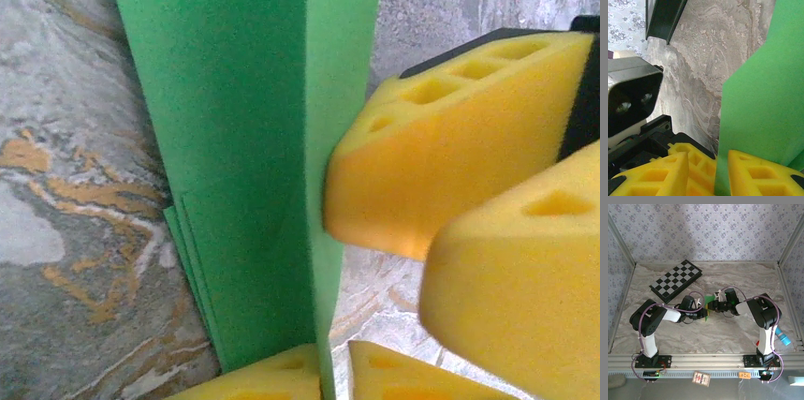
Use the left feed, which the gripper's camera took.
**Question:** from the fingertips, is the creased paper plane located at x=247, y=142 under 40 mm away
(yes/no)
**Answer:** No

